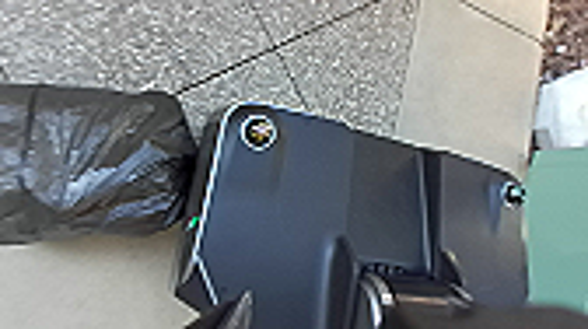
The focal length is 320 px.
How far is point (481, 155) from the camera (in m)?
1.030
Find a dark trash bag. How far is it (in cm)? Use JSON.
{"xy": [99, 148], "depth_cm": 47.4}
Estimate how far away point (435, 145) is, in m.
0.974
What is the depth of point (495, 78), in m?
1.072
